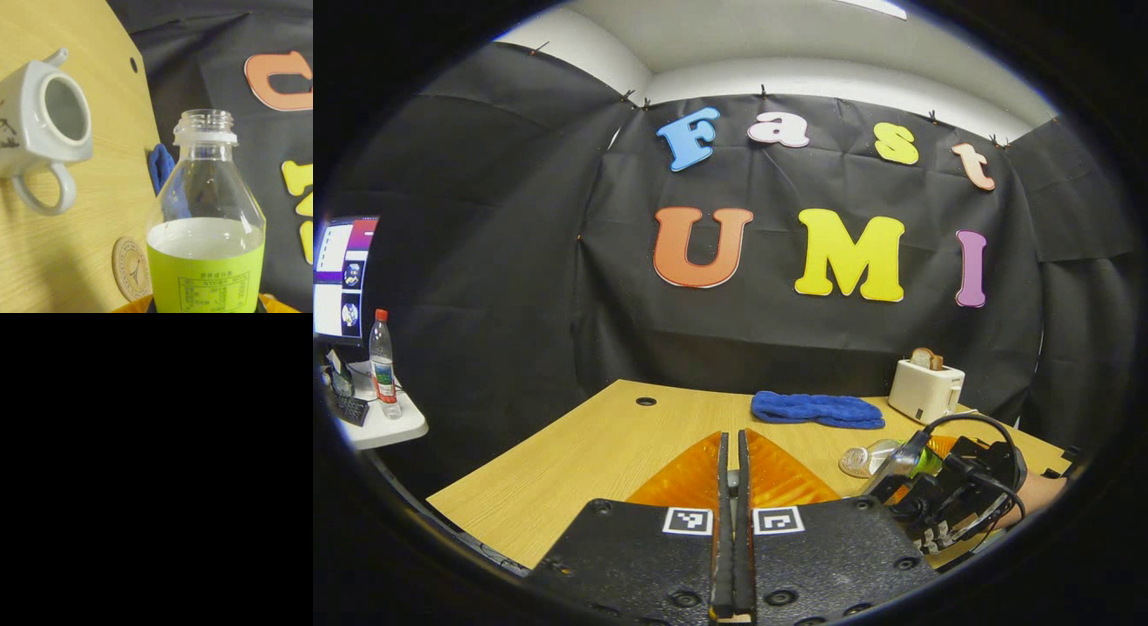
The estimated depth of the surface at 269,103 from the camera is 0.702 meters.
The estimated depth of the surface at 311,94 from the camera is 0.691 meters.
The estimated depth of the surface at 184,93 from the camera is 0.770 meters.
The estimated depth of the surface at 253,45 from the camera is 0.804 meters.
The estimated depth of the surface at 184,152 from the camera is 0.113 meters.
The estimated depth of the surface at 290,120 from the camera is 0.667 meters.
The surface at 211,165 appears at a camera distance of 0.105 meters.
